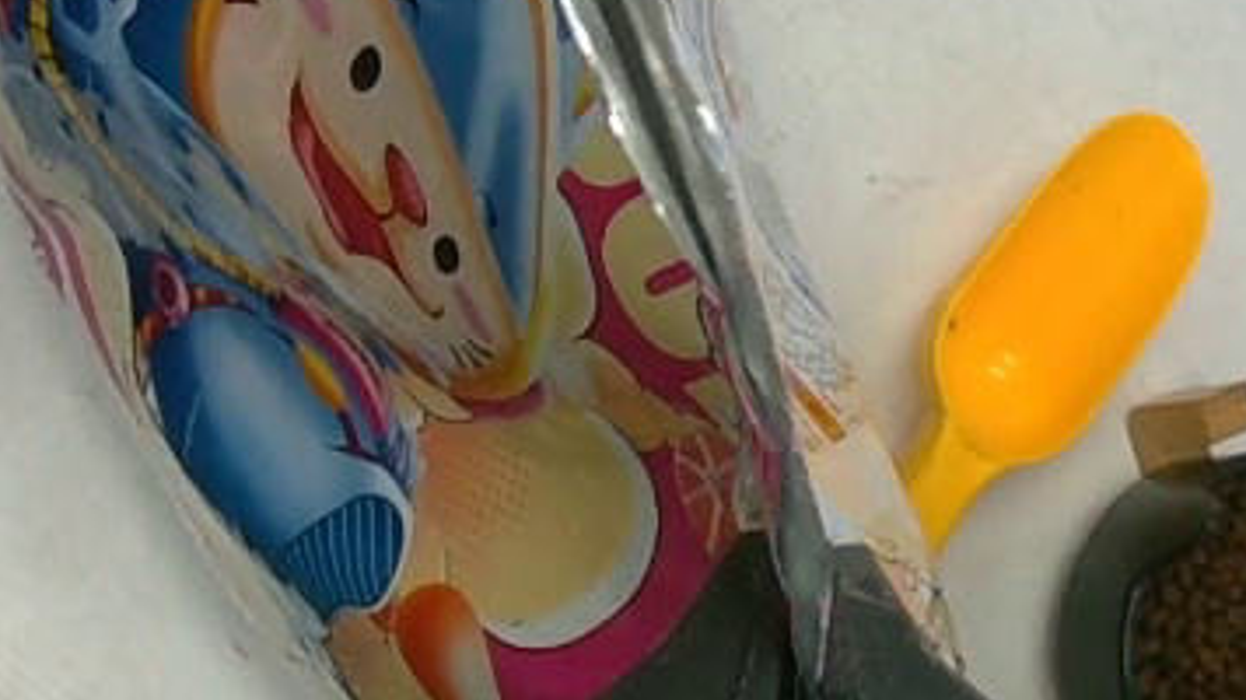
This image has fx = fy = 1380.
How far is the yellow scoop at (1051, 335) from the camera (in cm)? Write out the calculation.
Physical span ≈ 6.1 cm
Endpoints: (965, 271), (1119, 387)
Span in pixels = sqrt((1119 - 965)^2 + (387 - 271)^2) = 193 px
Depth = focal length * physical span / span in pixels = 1380 * 6.1 / 193 = 43.6 cm
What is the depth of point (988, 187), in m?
0.467
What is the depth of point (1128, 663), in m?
0.413
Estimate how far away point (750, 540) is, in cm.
13.9
